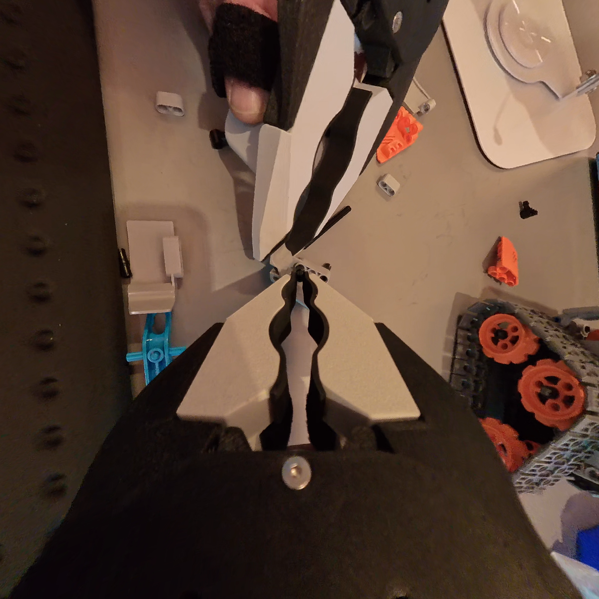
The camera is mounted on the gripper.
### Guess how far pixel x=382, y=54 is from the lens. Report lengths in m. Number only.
0.11

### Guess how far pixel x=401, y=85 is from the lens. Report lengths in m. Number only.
0.13

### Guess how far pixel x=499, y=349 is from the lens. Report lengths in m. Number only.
0.18

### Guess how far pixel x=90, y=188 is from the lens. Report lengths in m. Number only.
0.13

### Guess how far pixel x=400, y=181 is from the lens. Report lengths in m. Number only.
0.20

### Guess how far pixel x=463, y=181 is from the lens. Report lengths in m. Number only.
0.21

